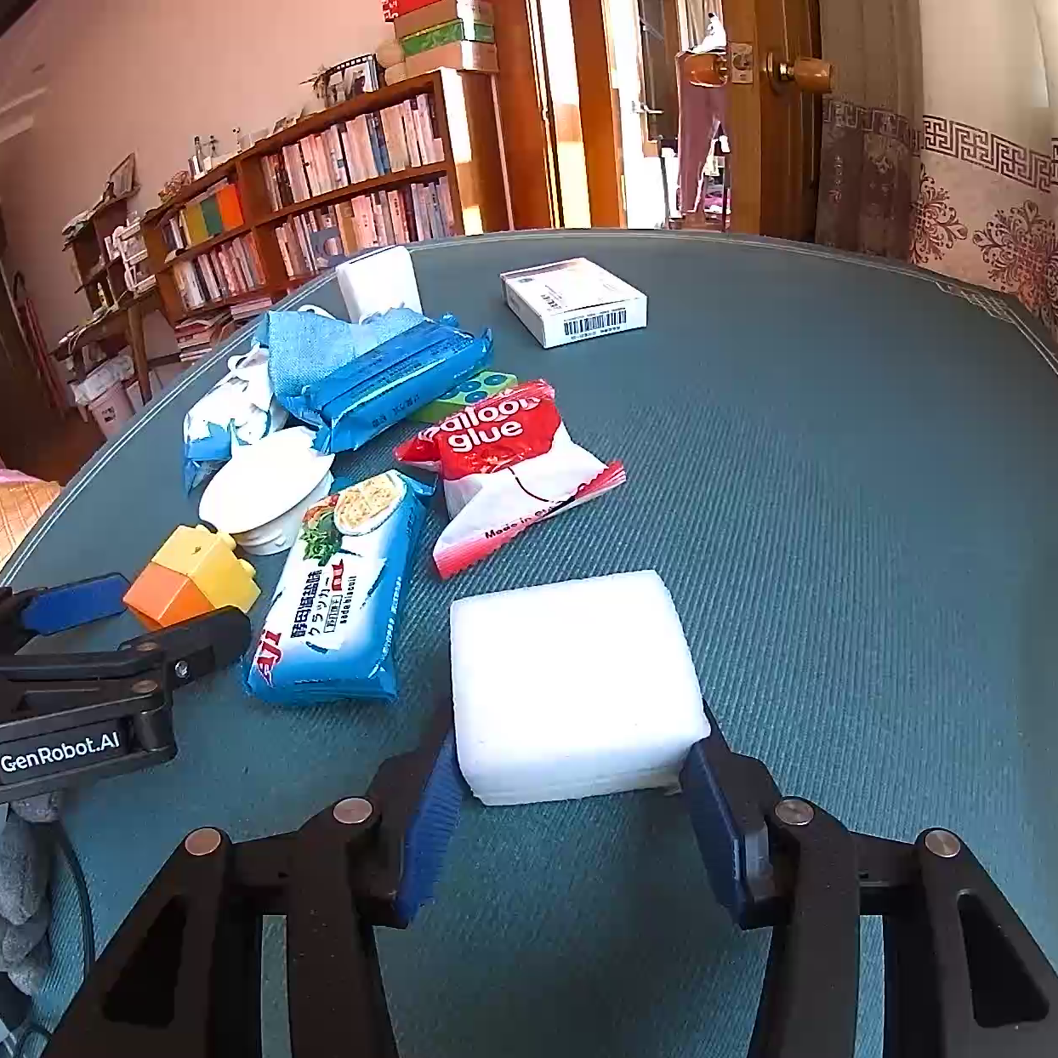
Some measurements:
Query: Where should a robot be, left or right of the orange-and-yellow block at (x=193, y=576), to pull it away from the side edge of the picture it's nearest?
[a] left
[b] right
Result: [b]
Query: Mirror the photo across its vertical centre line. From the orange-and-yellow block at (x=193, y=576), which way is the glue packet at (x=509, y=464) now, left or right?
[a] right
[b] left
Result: [b]
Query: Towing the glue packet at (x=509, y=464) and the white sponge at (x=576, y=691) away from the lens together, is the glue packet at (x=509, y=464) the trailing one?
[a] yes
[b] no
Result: [b]
